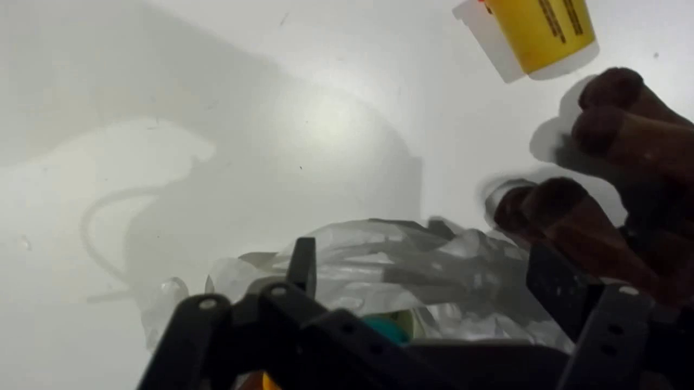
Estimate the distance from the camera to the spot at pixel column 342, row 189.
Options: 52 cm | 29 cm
29 cm

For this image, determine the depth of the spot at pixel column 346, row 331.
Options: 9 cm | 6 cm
9 cm

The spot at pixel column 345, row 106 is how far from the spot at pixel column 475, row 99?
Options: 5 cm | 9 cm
9 cm

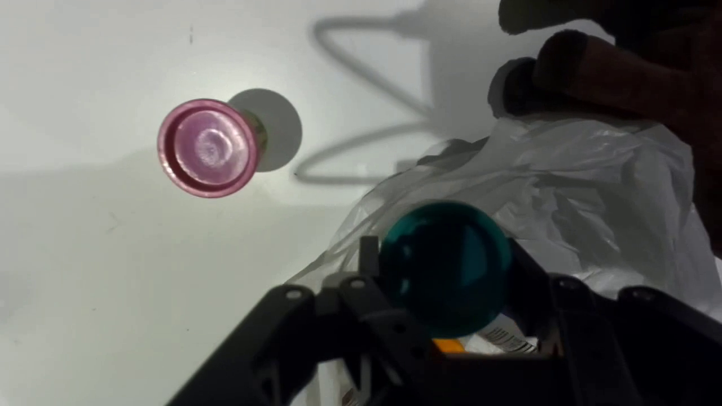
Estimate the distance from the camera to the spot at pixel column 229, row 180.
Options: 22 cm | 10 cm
22 cm

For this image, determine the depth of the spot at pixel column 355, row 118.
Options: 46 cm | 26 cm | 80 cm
26 cm

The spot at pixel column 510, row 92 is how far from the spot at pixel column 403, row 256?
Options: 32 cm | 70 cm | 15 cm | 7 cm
15 cm

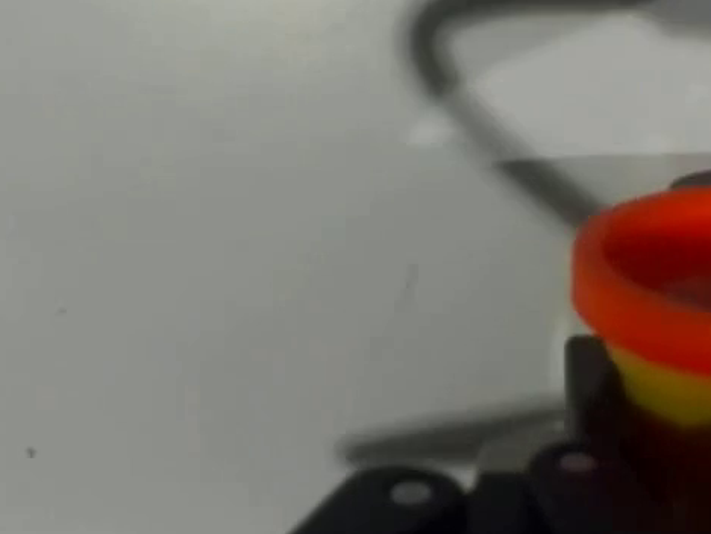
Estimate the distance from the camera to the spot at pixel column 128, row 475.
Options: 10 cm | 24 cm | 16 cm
24 cm

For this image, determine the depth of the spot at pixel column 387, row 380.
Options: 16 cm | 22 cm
22 cm

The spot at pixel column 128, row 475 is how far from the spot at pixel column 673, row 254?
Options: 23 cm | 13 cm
13 cm

